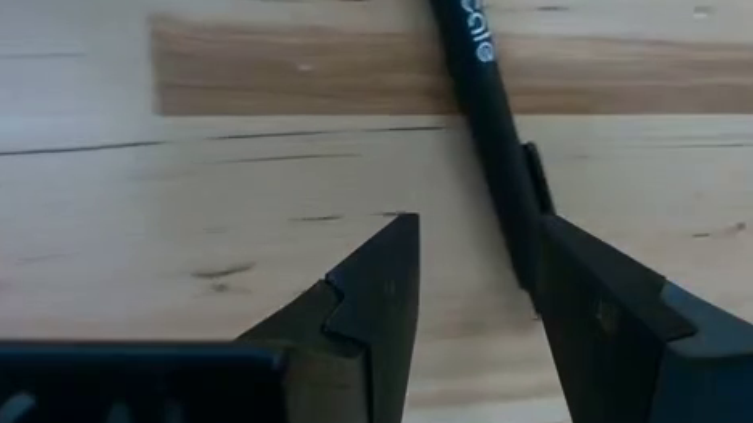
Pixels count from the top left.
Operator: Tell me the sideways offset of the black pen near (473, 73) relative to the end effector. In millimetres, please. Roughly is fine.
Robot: 3mm to the left.
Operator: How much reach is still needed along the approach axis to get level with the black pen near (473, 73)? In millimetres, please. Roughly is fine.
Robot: Approx. 12mm.
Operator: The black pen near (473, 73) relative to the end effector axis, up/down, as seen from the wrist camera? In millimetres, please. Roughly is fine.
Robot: 33mm up.
